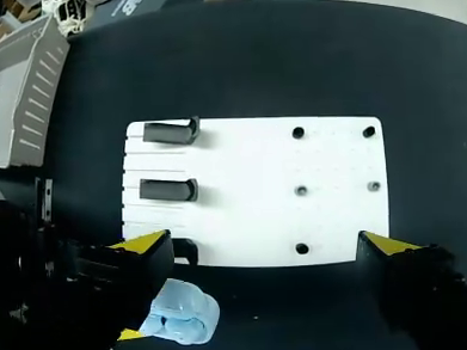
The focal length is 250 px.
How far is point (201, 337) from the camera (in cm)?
9.5
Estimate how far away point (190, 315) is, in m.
0.100
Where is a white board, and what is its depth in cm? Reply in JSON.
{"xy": [251, 218], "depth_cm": 24.8}
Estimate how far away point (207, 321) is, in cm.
10.3
